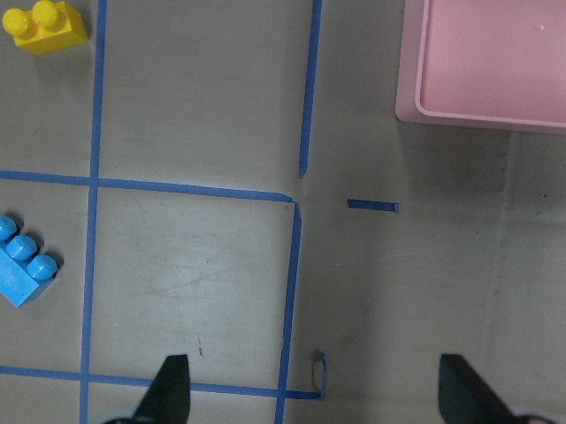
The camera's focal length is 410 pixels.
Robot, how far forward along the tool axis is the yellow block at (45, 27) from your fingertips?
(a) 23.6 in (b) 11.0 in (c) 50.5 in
b
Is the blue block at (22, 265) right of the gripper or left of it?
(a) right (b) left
b
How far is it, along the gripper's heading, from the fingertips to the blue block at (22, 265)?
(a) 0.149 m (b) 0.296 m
b
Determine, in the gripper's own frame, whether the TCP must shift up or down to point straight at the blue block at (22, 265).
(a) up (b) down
b
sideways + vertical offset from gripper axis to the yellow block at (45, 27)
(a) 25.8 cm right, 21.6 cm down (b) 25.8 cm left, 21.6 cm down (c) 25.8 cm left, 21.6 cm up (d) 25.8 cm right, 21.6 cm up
c
